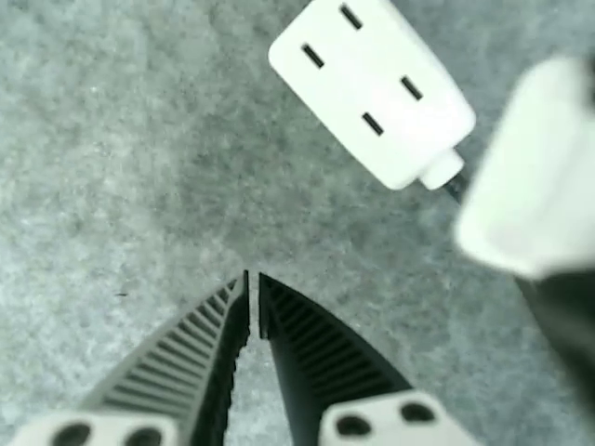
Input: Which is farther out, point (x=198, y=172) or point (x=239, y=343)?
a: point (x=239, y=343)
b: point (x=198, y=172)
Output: b
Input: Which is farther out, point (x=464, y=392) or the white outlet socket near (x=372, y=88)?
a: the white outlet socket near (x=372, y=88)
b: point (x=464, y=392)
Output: b
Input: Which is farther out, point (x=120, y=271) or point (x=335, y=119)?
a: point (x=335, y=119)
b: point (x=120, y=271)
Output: b
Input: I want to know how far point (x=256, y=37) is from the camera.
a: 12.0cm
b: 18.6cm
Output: a
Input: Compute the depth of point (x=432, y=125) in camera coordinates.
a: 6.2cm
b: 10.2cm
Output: b
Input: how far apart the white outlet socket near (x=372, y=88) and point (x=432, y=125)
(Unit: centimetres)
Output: 1.7cm
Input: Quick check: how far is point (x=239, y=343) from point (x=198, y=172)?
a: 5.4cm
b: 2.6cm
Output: a
